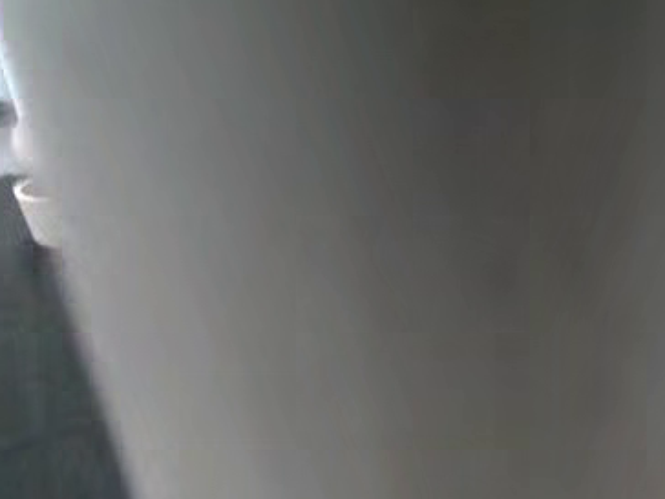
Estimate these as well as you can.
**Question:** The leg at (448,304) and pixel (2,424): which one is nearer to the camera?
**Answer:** the leg at (448,304)

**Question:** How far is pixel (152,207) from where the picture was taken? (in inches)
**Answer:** approx. 1.7 inches

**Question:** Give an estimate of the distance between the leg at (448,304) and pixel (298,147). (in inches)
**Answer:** approx. 0.5 inches

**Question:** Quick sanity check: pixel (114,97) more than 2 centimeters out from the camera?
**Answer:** yes

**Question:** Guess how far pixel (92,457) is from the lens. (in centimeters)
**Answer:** approx. 37.6 centimeters

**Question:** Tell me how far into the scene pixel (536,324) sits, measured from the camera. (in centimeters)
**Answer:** approx. 4.1 centimeters

